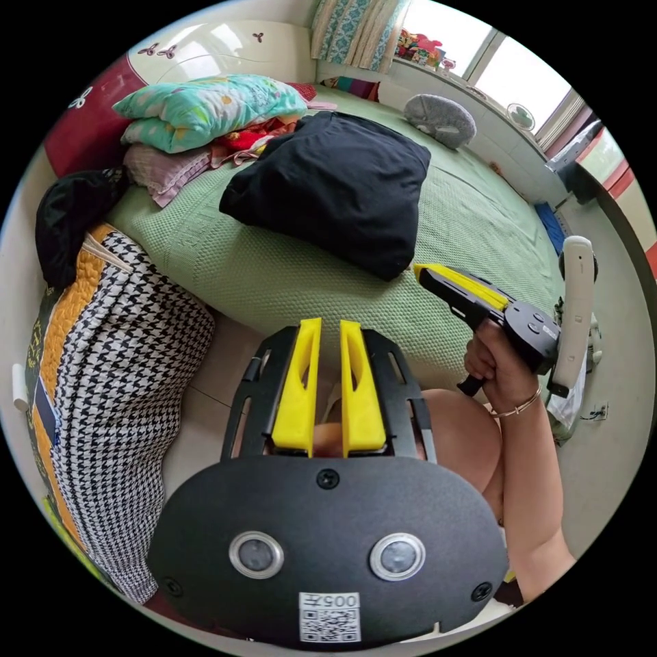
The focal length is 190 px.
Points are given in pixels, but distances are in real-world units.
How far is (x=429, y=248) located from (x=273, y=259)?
0.334 m

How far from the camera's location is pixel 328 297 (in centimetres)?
32.2

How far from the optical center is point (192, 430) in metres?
0.624

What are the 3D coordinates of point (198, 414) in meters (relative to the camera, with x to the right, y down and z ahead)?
(-0.556, 0.340, 0.648)

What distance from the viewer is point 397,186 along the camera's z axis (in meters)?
0.288

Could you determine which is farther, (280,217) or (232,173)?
(232,173)

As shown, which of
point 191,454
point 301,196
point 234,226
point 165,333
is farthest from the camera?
point 191,454

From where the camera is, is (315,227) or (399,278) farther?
(399,278)

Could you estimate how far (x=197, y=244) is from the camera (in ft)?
0.947

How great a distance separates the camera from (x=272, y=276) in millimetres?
310

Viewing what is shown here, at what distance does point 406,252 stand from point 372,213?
0.089 metres

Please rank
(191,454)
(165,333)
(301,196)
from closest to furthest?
1. (301,196)
2. (165,333)
3. (191,454)

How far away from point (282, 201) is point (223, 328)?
67.1 centimetres

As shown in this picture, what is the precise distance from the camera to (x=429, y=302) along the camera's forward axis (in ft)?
1.141

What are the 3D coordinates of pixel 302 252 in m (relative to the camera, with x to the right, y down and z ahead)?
(-0.052, -0.142, 0.322)

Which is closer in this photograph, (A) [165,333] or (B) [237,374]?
(A) [165,333]

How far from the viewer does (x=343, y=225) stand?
0.260 meters

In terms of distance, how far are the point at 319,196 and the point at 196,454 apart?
0.979 m

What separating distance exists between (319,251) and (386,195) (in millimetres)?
157

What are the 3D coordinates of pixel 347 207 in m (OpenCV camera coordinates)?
(0.024, -0.189, 0.255)

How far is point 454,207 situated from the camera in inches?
17.32

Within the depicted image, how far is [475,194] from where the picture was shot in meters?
0.523

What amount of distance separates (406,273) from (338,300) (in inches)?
5.99
